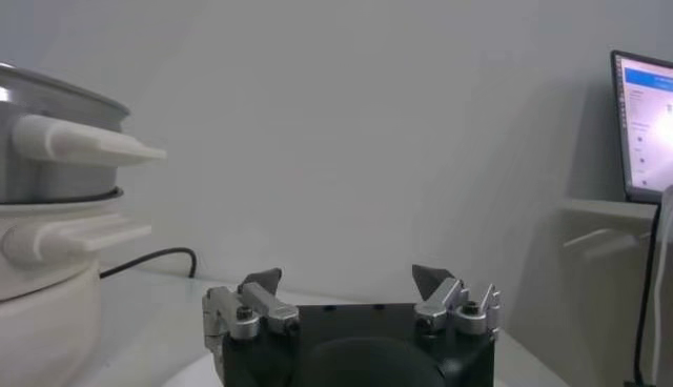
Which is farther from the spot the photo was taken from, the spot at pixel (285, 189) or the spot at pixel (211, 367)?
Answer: spot at pixel (285, 189)
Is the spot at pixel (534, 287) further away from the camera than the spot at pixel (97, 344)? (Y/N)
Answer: Y
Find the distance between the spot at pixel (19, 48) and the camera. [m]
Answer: 0.513
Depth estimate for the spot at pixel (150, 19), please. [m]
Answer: 0.520
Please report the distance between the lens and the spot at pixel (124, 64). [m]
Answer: 0.521
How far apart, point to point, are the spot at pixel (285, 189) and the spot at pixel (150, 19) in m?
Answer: 0.328
